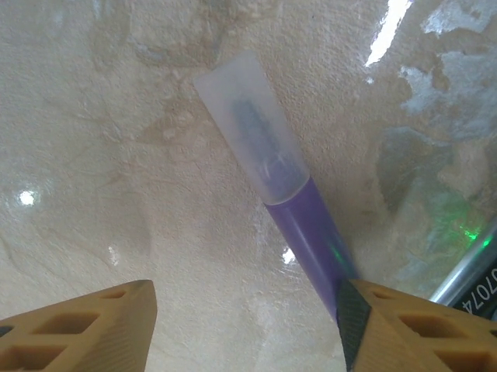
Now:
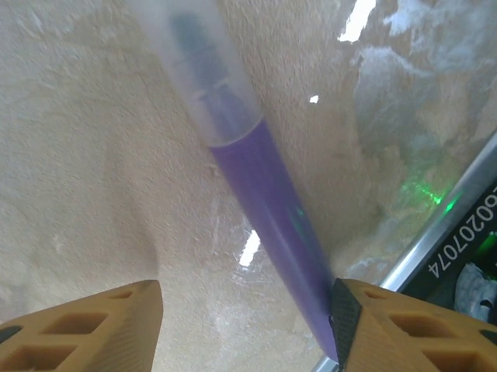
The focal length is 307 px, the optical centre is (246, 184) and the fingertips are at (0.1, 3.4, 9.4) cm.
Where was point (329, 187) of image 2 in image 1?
[359, 237]
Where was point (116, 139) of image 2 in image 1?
[177, 209]
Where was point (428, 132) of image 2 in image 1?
[450, 190]
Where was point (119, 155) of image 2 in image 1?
[179, 220]
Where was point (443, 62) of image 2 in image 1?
[459, 133]
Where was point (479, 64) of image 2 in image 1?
[496, 132]
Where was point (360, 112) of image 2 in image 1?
[384, 178]
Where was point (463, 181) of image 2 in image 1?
[492, 229]
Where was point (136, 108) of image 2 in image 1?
[191, 185]
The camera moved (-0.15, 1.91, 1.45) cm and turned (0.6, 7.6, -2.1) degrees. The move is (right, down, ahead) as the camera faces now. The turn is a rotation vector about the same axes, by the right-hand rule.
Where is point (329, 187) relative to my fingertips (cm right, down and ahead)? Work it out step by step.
Same point in image 1: (359, 237)
Lens distortion: small
Without the rotation = (359, 237) rotated by (-0.6, -7.6, 2.1) degrees = (313, 241)
Parallax in y = 241 - 187 = 54 px
Pixels from centre = 241 - 184 = 57 px
Depth = (focal length * move down - pixels from centre * move ahead) / parallax = (307 * 1.91 - 57 * 1.45) / 54 = (586.37 - 82.65) / 54 = 503.72 / 54 = 9.3 cm
Right of the camera = (x - centre x) * depth / focal length = (329 - 246) * 9.3 / 307 = 2.5 cm
Down from the camera = (y - centre y) * depth / focal length = (187 - 184) * 9.3 / 307 = 0.1 cm
Offset = (right, down, depth) - fingertips = (2.5, 0.1, 9.3) - (0.1, 3.4, 9.4) = (2.4, -3.3, -0.1) cm
Would closing now pinch that exact spot? no
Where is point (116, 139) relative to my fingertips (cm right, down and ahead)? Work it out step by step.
Same point in image 1: (177, 209)
Lens distortion: small
Without the rotation = (177, 209) rotated by (-0.6, -7.6, 2.1) degrees = (132, 210)
Parallax in y = 210 - 139 = 71 px
Pixels from centre = 210 - 184 = 26 px
Depth = (focal length * move down - pixels from centre * move ahead) / parallax = (307 * 1.91 - 26 * 1.45) / 71 = (586.37 - 37.7) / 71 = 548.67 / 71 = 7.7 cm
Right of the camera = (x - centre x) * depth / focal length = (116 - 246) * 7.7 / 307 = -3.3 cm
Down from the camera = (y - centre y) * depth / focal length = (139 - 184) * 7.7 / 307 = -1.1 cm
Offset = (right, down, depth) - fingertips = (-3.3, -1.1, 7.7) - (0.1, 3.4, 9.4) = (-3.4, -4.5, -1.7) cm
Would closing now pinch that exact spot? no
